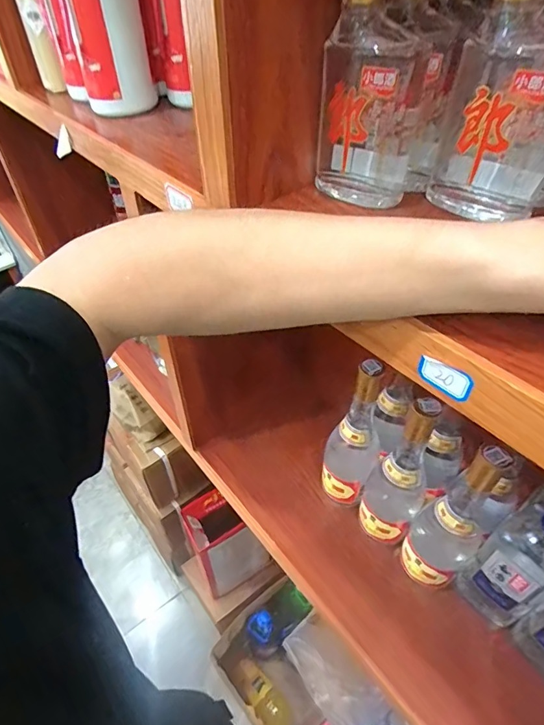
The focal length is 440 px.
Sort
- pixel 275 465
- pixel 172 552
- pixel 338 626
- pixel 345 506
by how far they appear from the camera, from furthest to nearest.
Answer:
1. pixel 172 552
2. pixel 275 465
3. pixel 345 506
4. pixel 338 626

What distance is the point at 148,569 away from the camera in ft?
5.34

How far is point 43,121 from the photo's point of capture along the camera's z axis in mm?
644

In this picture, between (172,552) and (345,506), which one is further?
(172,552)

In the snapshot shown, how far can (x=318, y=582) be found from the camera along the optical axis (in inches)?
24.87

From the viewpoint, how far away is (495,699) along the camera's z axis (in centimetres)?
52.4

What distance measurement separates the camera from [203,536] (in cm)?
115.5

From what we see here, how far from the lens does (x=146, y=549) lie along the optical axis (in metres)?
1.69

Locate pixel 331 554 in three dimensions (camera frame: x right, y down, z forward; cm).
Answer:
(8.5, 28.1, 64.3)

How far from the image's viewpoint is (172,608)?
149.6cm

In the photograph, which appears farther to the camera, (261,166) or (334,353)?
(334,353)

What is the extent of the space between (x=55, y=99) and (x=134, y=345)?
405mm

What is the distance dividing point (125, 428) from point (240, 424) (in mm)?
506

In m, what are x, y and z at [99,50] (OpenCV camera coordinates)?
(-0.172, -0.310, 0.432)

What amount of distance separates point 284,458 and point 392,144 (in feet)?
1.74

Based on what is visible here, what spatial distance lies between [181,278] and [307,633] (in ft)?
3.10

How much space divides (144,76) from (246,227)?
1.197ft

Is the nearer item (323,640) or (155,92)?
(155,92)

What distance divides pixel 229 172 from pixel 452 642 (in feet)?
1.99

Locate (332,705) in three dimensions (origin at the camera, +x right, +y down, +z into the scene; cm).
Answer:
(11.4, 65.5, 83.4)

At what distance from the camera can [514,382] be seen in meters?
0.20

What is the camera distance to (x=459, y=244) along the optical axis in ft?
0.62

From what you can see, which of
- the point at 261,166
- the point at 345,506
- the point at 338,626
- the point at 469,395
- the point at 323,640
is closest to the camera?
the point at 469,395
